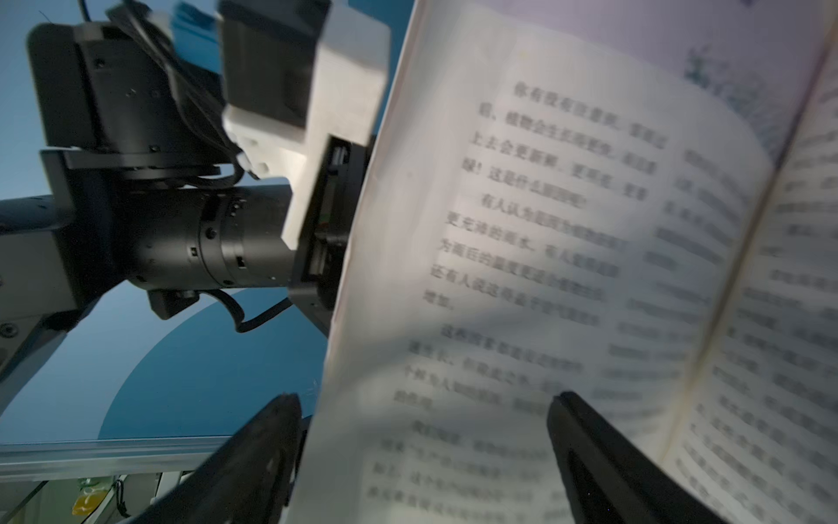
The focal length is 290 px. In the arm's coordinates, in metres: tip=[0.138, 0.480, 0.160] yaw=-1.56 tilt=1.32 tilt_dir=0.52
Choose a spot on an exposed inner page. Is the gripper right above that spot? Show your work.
Exposed inner page: at (752, 455)
Where the gripper would land: (665, 430)
Gap right in the image ≈ 0.028 m
Gap up in the image ≈ -0.010 m
Image right, in the arm's axes = (cos(yaw), sin(yaw)) = (cos(-1.56), sin(-1.56)) = (0.011, -1.000)
Image up, in the arm's axes = (-sin(yaw), cos(yaw)) = (1.000, 0.011)
Move = gap right × image right + gap up × image up = 0.028 × (0.011, -1.000) + (-0.010) × (1.000, 0.011) = (-0.010, -0.028) m
Goal = tip + move = (0.138, 0.480) + (-0.010, -0.028) = (0.128, 0.452) m
Distance to move = √((-0.010)² + (-0.028)²) = 0.030 m
Lined up (within 0.02 m)? 0.030 ≥ 0.02, so no
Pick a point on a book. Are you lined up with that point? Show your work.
Book: at (595, 241)
Where the gripper would land: (665, 430)
Gap right in the image ≈ 0.046 m (measured in the arm's xy plane; from this camera angle, the point appears left of the landing spot)
Gap up in the image ≈ 0.053 m
Image right, in the arm's axes = (cos(yaw), sin(yaw)) = (cos(-1.56), sin(-1.56)) = (0.011, -1.000)
Image up, in the arm's axes = (-sin(yaw), cos(yaw)) = (1.000, 0.011)
Move = gap right × image right + gap up × image up = 0.046 × (0.011, -1.000) + 0.053 × (1.000, 0.011) = (0.054, -0.045) m
Goal = tip + move = (0.138, 0.480) + (0.054, -0.045) = (0.192, 0.435) m
Distance to move = √(0.054² + (-0.045)²) = 0.070 m
Lined up (within 0.02 m)? 0.070 ≥ 0.02, so no
